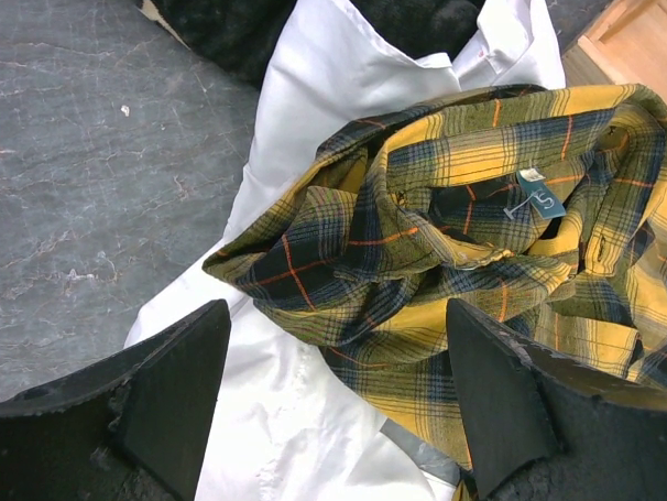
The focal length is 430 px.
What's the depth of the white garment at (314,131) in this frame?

34 cm

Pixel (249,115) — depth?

40 cm

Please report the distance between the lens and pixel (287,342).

32 cm

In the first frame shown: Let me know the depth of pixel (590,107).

26 cm

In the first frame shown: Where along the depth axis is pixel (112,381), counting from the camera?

8 cm

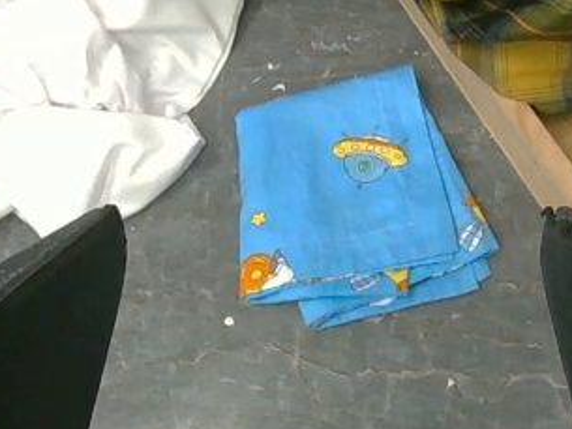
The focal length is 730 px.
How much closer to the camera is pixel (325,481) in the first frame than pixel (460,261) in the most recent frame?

19 cm

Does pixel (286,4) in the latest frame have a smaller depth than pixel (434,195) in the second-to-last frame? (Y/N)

N

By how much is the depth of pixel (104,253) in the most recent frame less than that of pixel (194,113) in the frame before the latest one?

25 cm

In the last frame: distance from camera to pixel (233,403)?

50 cm

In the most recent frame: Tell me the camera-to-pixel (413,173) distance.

54 cm

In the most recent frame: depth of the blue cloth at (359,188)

54 cm

